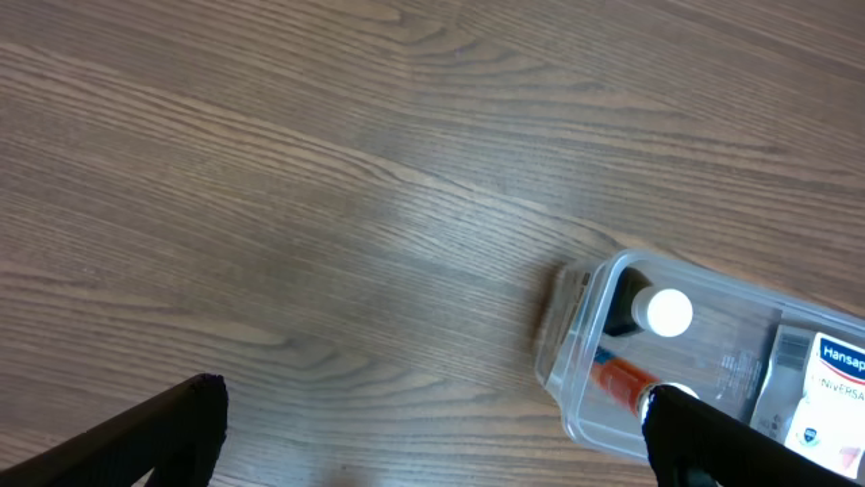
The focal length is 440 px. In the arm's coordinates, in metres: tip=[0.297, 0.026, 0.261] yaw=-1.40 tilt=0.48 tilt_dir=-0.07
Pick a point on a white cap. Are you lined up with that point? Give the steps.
White cap: at (662, 310)
Where the gripper would land: (393, 289)
Gap right in the image: about 0.161 m
Gap up in the image: about -0.004 m
Image right, in the arm's axes = (cos(yaw), sin(yaw)) = (cos(-1.40), sin(-1.40)) = (0.170, -0.985)
Image up, in the arm's axes = (-sin(yaw), cos(yaw)) = (0.985, 0.170)
Move = gap right * image right + gap up * image up = 0.161 * (0.170, -0.985) + (-0.004) * (0.985, 0.170) = (0.023, -0.159) m
Target = tip + move = (0.297, 0.026) + (0.023, -0.159) = (0.320, -0.133) m
Length of the move = sqrt(0.023^2 + (-0.159)^2) = 0.161 m
Lined up (within 0.02 m)? 0.161 >= 0.02, so no
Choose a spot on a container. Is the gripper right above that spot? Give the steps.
Container: at (712, 359)
Where the gripper would land: (393, 289)
Gap right in the image: about 0.288 m
Gap up in the image: about -0.065 m
Image right, in the arm's axes = (cos(yaw), sin(yaw)) = (cos(-1.40), sin(-1.40)) = (0.170, -0.985)
Image up, in the arm's axes = (-sin(yaw), cos(yaw)) = (0.985, 0.170)
Move = gap right * image right + gap up * image up = 0.288 * (0.170, -0.985) + (-0.065) * (0.985, 0.170) = (-0.015, -0.295) m
Target = tip + move = (0.297, 0.026) + (-0.015, -0.295) = (0.282, -0.269) m
Length of the move = sqrt((-0.015)^2 + (-0.295)^2) = 0.295 m
Lined up (within 0.02 m)? 0.295 >= 0.02, so no
